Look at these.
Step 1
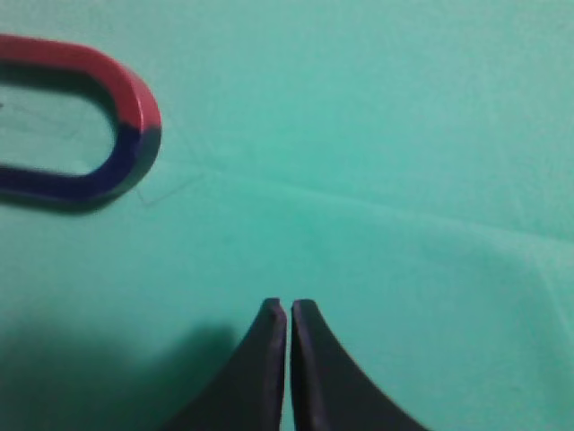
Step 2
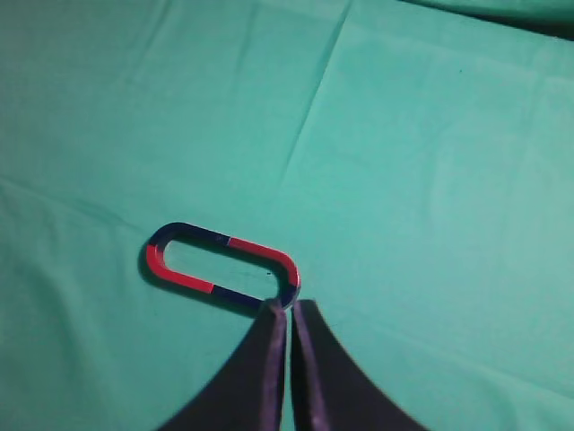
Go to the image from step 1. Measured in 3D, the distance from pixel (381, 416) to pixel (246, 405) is 2.0 centimetres.
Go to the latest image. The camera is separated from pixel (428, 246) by 48.0 centimetres.
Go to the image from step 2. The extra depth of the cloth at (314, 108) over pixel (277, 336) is 45.1 centimetres.
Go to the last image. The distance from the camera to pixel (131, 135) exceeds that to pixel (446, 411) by 12.9 centimetres.
